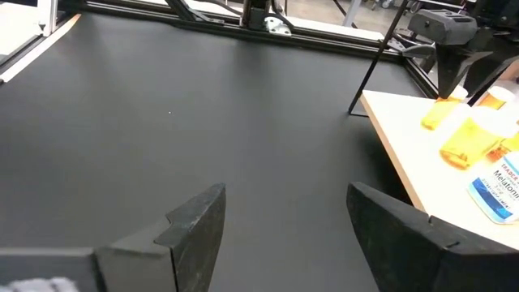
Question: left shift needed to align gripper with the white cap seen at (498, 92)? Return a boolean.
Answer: false

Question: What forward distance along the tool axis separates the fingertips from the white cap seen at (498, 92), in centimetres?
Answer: 26.2

